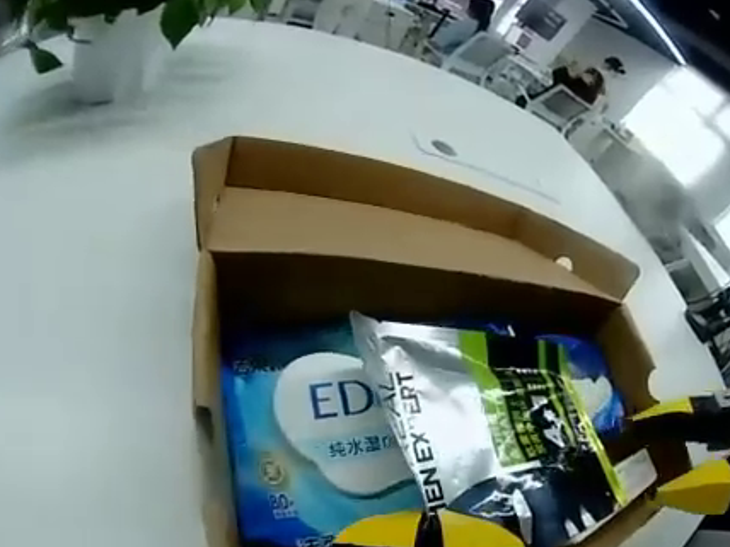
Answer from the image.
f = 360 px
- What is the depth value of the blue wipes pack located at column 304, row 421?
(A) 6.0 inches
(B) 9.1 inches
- A
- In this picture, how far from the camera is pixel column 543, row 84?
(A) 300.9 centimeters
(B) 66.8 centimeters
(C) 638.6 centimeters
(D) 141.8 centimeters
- A
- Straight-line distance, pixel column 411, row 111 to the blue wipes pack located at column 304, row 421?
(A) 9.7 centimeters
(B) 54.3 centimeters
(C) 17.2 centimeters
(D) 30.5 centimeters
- B
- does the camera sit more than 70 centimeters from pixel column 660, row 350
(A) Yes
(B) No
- B
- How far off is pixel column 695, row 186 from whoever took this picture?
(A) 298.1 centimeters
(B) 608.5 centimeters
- A
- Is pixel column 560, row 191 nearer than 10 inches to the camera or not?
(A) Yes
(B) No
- B
